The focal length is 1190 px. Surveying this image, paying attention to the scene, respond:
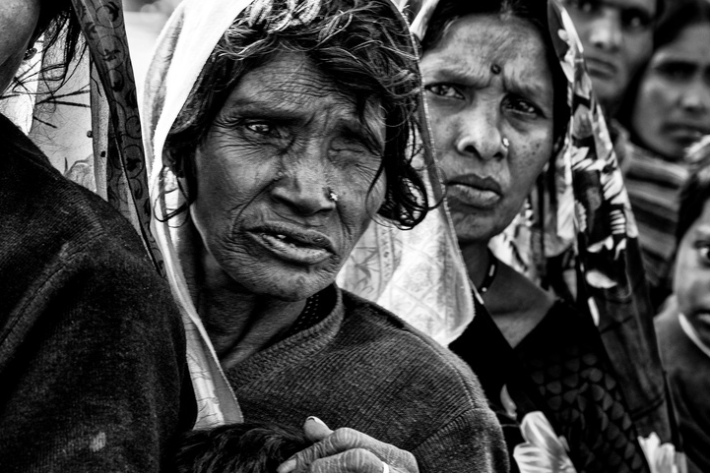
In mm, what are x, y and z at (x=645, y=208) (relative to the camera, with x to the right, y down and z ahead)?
(1178, -112, 4890)

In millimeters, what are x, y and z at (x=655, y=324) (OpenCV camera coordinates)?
(995, 291, 4000)

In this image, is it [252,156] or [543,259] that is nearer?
[252,156]

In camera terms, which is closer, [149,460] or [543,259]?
[149,460]

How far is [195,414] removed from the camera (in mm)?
2091

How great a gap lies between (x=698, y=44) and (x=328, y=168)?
344 cm

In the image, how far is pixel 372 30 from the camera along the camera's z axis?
2.36 metres

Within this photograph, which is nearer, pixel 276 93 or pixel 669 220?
pixel 276 93

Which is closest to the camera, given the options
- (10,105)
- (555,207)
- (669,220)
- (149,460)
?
(149,460)

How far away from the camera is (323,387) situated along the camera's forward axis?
2.32m

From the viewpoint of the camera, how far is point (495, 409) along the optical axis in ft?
9.82

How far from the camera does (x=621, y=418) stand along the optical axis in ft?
10.2

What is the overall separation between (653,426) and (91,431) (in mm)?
2120

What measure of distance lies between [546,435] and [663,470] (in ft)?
1.74

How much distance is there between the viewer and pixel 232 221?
234 cm

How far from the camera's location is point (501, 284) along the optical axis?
3.24m

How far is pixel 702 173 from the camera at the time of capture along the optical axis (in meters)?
4.09

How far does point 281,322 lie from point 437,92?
944mm

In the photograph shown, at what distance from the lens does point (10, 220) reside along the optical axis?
1.81m

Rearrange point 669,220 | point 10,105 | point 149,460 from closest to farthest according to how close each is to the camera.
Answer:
1. point 149,460
2. point 10,105
3. point 669,220

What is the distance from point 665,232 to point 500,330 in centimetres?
199

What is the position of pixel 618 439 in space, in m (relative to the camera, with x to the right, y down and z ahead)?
(0.68, 0.52, 3.09)

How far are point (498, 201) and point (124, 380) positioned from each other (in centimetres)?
158
